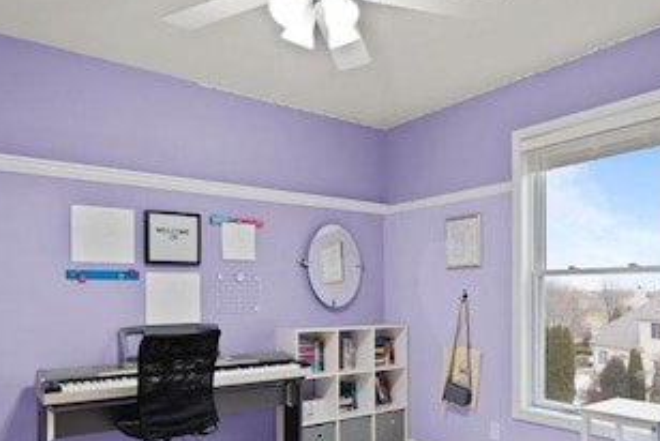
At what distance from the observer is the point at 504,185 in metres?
3.69

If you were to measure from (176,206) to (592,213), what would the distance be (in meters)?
2.63

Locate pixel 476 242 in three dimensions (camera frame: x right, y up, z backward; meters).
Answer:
(1.05, -0.17, -3.83)

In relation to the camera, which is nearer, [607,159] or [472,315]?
[607,159]

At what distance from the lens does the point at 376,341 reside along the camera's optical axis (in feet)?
14.1

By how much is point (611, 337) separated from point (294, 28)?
2373 mm

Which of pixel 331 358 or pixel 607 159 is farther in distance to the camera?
pixel 331 358

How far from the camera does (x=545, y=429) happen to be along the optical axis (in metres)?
3.19

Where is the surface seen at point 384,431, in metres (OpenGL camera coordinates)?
(0.44, -1.64, -4.15)

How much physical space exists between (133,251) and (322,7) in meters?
1.99

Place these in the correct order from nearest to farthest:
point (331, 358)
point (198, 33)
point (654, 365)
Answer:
point (654, 365) < point (198, 33) < point (331, 358)

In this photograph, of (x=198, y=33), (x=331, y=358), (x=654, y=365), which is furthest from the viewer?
(x=331, y=358)

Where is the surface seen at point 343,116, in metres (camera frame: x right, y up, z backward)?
(0.15, 0.80, -4.62)

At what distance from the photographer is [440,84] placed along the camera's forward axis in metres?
3.87

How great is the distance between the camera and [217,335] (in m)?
3.08

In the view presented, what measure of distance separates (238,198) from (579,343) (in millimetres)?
2477

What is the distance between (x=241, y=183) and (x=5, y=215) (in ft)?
4.55

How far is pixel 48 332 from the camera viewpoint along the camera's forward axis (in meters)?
3.37

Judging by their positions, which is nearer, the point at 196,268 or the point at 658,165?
the point at 658,165

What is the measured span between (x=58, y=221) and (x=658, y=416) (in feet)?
11.1

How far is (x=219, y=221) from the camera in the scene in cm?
396

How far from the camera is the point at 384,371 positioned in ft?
14.2

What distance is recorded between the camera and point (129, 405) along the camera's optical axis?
3.08 metres
